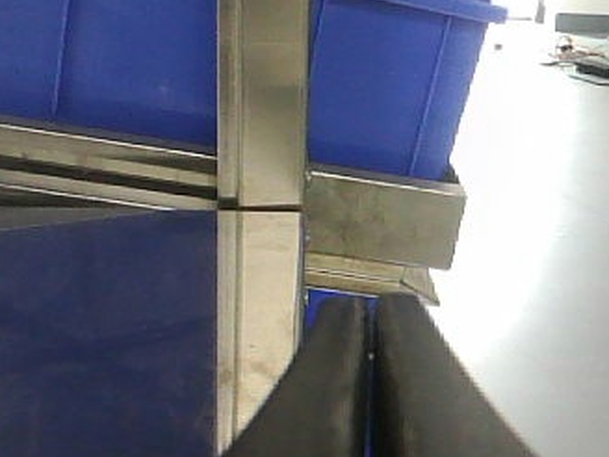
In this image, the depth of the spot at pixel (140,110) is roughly 75.0 centimeters.
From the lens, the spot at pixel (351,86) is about 74.7 centimeters away.
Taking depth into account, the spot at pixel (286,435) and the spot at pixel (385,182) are 65.7 centimeters apart.
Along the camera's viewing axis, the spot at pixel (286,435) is 8.5 centimeters out.
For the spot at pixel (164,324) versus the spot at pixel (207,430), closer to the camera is the spot at pixel (207,430).
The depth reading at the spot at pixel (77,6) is 71.5 centimeters.
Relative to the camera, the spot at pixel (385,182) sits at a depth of 73.7 centimeters.
